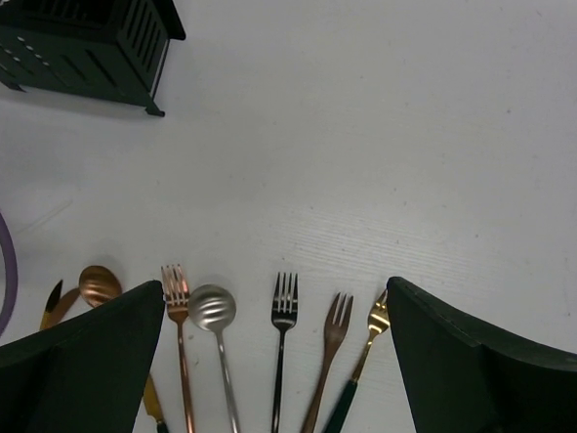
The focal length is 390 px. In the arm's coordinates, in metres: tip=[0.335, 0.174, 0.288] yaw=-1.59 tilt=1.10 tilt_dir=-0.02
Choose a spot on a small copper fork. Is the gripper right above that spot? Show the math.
Small copper fork: at (337, 323)
Going straight down, the gripper lands at: (285, 311)
Offset right in the image ≈ 0.053 m
Offset up in the image ≈ -0.013 m
Image right, in the arm's axes = (cos(yaw), sin(yaw)) = (cos(-1.59), sin(-1.59)) = (-0.019, -1.000)
Image up, in the arm's axes = (-sin(yaw), cos(yaw)) = (1.000, -0.019)
Move = offset right × image right + offset up × image up = 0.053 × (-0.019, -1.000) + (-0.013) × (1.000, -0.019) = (-0.014, -0.053) m
Target = tip + move = (0.335, 0.174) + (-0.014, -0.053) = (0.321, 0.121) m
Distance to move = √((-0.014)² + (-0.053)²) = 0.055 m
Lined up (within 0.02 m)? 0.055 ≥ 0.02, so no
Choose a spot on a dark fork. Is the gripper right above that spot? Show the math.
Dark fork: at (284, 298)
Going straight down, the gripper lands at: (285, 311)
Offset right in the image ≈ -0.001 m
Offset up in the image ≈ 0.013 m
Image right, in the arm's axes = (cos(yaw), sin(yaw)) = (cos(-1.59), sin(-1.59)) = (-0.019, -1.000)
Image up, in the arm's axes = (-sin(yaw), cos(yaw)) = (1.000, -0.019)
Move = offset right × image right + offset up × image up = -0.001 × (-0.019, -1.000) + 0.013 × (1.000, -0.019) = (0.013, 0.001) m
Target = tip + move = (0.335, 0.174) + (0.013, 0.001) = (0.348, 0.175) m
Distance to move = √(0.013² + 0.001²) = 0.013 m
Lined up (within 0.02 m)? 0.013 < 0.02, so yes
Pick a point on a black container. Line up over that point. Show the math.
Black container: at (101, 49)
Going straight down, the gripper lands at: (285, 311)
Offset right in the image ≈ -0.152 m
Offset up in the image ≈ 0.215 m
Image right, in the arm's axes = (cos(yaw), sin(yaw)) = (cos(-1.59), sin(-1.59)) = (-0.019, -1.000)
Image up, in the arm's axes = (-sin(yaw), cos(yaw)) = (1.000, -0.019)
Move = offset right × image right + offset up × image up = -0.152 × (-0.019, -1.000) + 0.215 × (1.000, -0.019) = (0.218, 0.148) m
Target = tip + move = (0.335, 0.174) + (0.218, 0.148) = (0.553, 0.322) m
Distance to move = √(0.218² + 0.148²) = 0.263 m
Lined up to begin with (within 0.02 m)? 0.263 ≥ 0.02, so no
